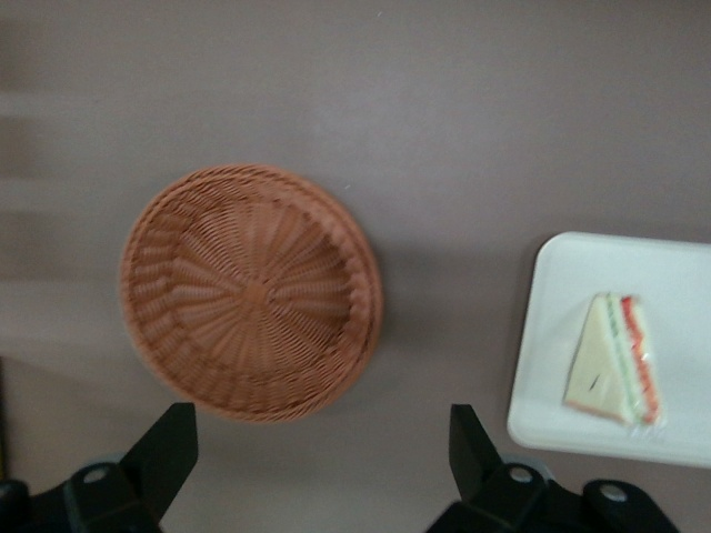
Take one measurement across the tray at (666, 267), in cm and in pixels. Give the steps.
Physical span ≈ 27.0 cm
Edge pixels: (607, 455), (628, 237)
Span in pixels = sqrt((628 - 607)^2 + (455 - 237)^2) = 219 px
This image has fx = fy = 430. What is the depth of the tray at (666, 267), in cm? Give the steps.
Depth = focal length * physical span / span in pixels = 430 * 27.0 / 219 = 53.0 cm
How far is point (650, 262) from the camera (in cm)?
48.3
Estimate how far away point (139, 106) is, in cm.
49.1
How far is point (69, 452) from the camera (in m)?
0.596
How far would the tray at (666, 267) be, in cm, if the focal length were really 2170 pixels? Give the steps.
Depth = focal length * physical span / span in pixels = 2170 * 27.0 / 219 = 267.5 cm
